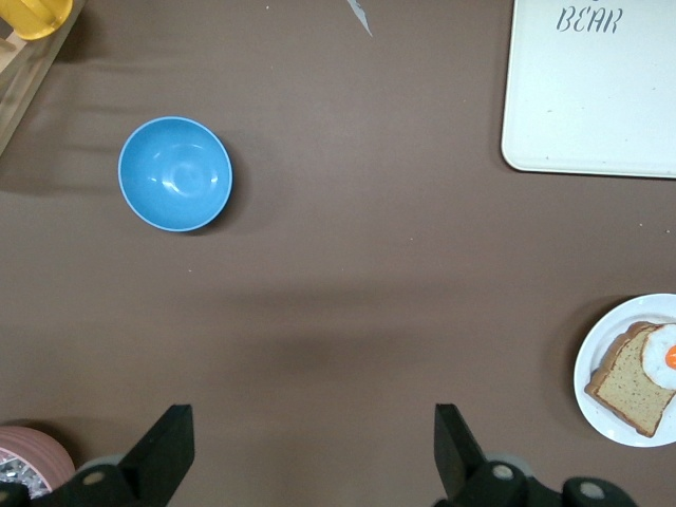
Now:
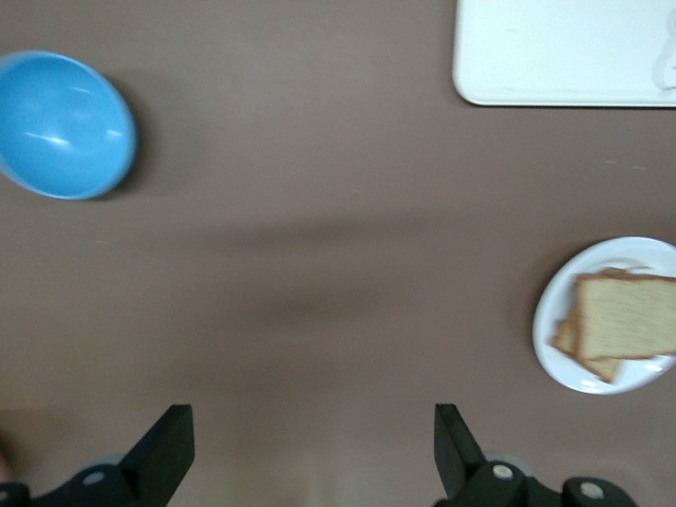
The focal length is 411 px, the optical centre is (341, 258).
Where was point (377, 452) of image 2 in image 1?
[417, 491]
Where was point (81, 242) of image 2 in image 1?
[173, 269]
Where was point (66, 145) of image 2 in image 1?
[176, 188]
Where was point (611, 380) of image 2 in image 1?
[650, 434]
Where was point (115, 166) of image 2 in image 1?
[213, 207]
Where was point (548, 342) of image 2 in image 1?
[588, 391]
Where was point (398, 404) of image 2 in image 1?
hidden
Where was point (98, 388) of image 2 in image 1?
[167, 403]
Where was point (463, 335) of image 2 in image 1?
[503, 378]
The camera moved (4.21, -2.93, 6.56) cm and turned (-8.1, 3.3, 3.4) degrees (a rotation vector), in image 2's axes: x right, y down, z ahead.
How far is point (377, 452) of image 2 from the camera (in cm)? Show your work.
In image 1: (417, 491)
Lens distortion: small
With the camera's turn undone = (417, 491) rotated by (8.1, -3.3, -3.4) degrees = (400, 414)
Parallax in y = 414 − 452 = -38 px
Pixels from centre = 414 − 258 = 156 px
Depth = (focal length × move down − pixels from centre × move ahead) / parallax = (411 × (-2.93) − 156 × 6.56) / (-38) = (-1204.23 − 1023.36) / (-38) = -2227.59 / (-38) = 58.6 cm
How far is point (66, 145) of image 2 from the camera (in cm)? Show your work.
In image 1: (176, 188)
Lens distortion: small
With the camera's turn undone = (176, 188) rotated by (8.1, -3.3, -3.4) degrees = (136, 135)
Parallax in x = 136 − 66 = 70 px
Pixels from centre = 136 − 341 = -205 px
Depth = (focal length × move right − pixels from centre × move ahead) / parallax = (411 × 4.21 − (-205) × 6.56) / 70 = (1730.31 − (-1344.8)) / 70 = 3075.11 / 70 = 43.9 cm
